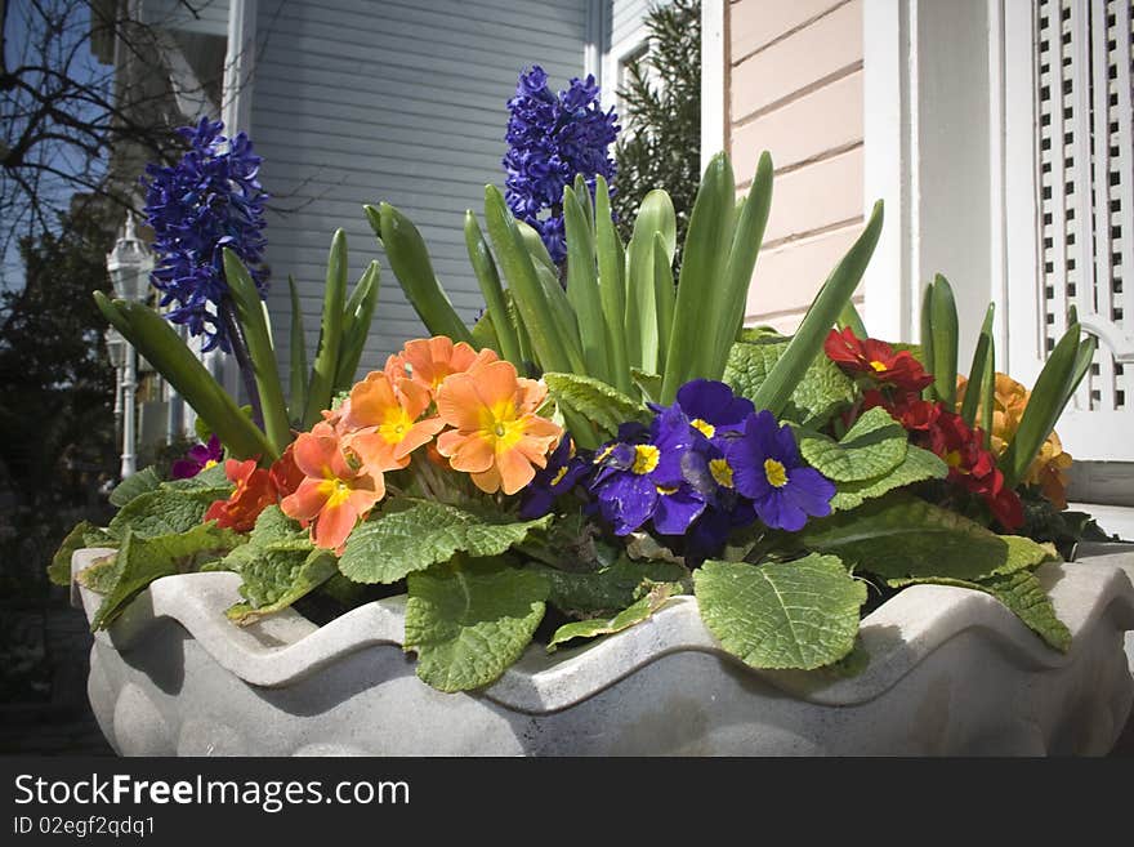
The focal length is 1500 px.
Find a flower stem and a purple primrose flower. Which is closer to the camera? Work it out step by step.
Flower stem: pixel (242, 360), depth ≈ 74.5 cm
Purple primrose flower: pixel (776, 475), depth ≈ 59.6 cm
Depths: 59.6 < 74.5
Answer: purple primrose flower
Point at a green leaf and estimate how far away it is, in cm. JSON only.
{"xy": [919, 540], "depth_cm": 62.4}
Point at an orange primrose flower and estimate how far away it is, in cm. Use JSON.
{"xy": [495, 427], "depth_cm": 59.7}
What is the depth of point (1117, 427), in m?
0.980
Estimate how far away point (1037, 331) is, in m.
1.054
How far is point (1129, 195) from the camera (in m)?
1.000
